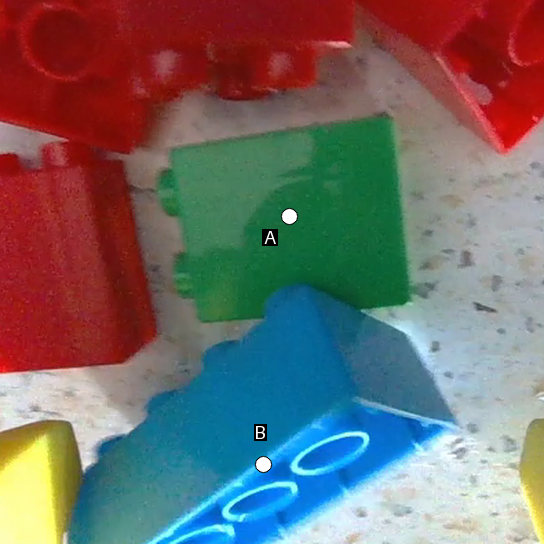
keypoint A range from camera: 9.0 cm
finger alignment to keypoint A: 0.2 cm to the left / 3.7 cm up
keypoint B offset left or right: 0.5 cm to the left
